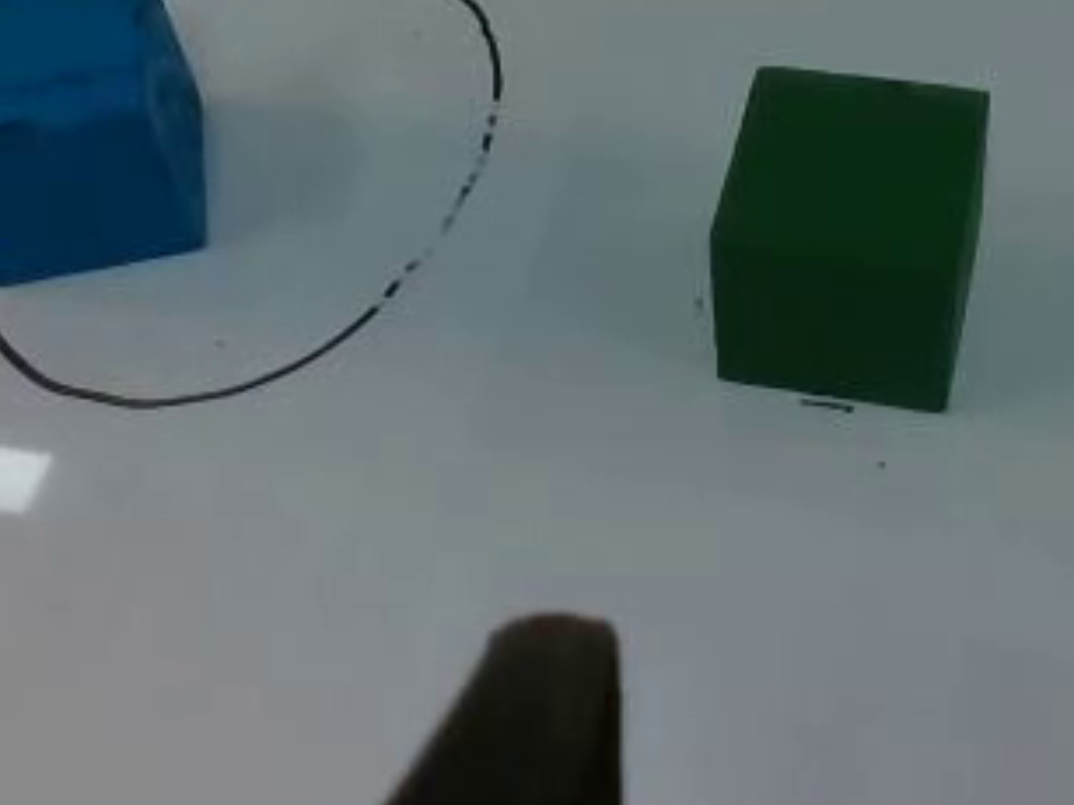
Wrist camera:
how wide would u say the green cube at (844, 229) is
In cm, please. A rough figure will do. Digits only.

5

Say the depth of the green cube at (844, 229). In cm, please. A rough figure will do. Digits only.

41

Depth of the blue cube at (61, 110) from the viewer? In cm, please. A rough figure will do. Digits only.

44

